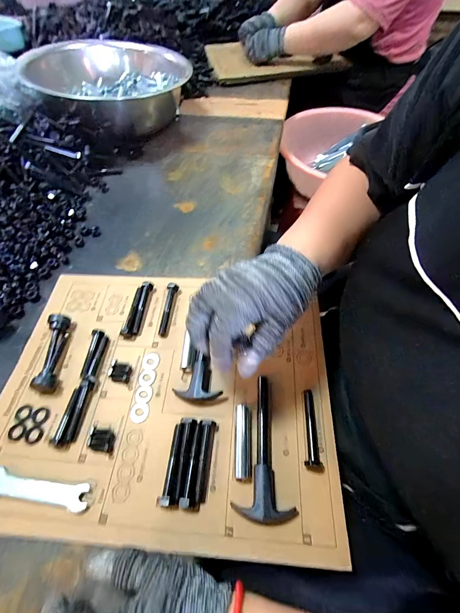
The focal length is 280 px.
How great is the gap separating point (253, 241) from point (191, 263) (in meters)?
0.110

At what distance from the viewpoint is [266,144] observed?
0.623m

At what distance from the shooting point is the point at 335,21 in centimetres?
74.0

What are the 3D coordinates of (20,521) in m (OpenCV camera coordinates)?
(-0.193, 0.198, 0.260)

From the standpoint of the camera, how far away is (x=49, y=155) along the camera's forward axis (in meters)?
0.524

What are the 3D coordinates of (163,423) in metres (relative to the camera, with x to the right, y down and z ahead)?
(-0.073, 0.128, 0.307)

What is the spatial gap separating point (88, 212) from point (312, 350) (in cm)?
45.8

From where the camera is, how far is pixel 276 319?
24.1 cm

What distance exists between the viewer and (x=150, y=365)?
13.49 inches

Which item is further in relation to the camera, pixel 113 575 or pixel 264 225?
pixel 264 225

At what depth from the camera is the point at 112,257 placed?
0.454m

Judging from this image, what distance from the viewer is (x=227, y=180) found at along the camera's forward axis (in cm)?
56.4

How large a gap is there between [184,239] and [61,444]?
1.069 feet

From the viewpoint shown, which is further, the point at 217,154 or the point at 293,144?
the point at 293,144

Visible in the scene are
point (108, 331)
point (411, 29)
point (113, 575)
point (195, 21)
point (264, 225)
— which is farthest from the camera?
point (195, 21)

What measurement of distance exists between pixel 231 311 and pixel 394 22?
1.026 metres

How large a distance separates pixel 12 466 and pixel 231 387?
235 mm

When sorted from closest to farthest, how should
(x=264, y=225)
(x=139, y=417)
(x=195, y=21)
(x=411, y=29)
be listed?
(x=139, y=417), (x=264, y=225), (x=411, y=29), (x=195, y=21)

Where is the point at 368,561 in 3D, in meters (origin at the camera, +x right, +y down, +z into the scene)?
(0.129, 0.237, 0.263)

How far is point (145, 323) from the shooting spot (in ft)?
1.231

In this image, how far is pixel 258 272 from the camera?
9.46 inches

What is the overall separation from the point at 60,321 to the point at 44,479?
177 millimetres

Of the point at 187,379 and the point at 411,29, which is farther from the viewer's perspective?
the point at 411,29
